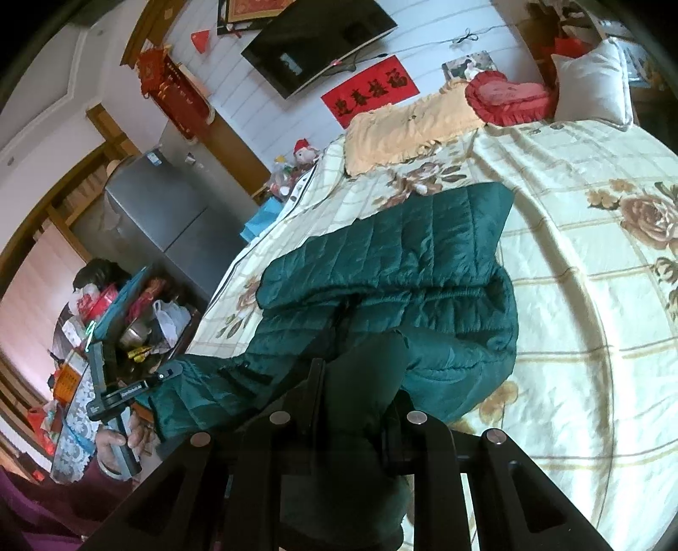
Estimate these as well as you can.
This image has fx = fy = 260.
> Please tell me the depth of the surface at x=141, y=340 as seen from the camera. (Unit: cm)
133.6
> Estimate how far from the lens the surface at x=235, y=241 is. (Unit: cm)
195.9
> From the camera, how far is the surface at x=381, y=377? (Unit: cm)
10.7
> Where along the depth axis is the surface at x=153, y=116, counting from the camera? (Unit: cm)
133.8
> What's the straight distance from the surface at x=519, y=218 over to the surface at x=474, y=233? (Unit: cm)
12.3
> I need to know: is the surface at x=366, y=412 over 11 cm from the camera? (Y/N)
N
